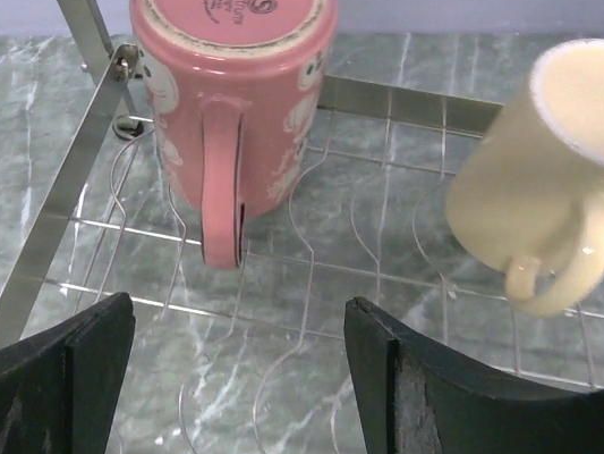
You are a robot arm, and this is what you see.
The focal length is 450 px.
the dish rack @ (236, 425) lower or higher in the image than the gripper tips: lower
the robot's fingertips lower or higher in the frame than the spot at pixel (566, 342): higher
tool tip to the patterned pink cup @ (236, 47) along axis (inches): 3
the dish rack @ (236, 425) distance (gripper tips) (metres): 0.14
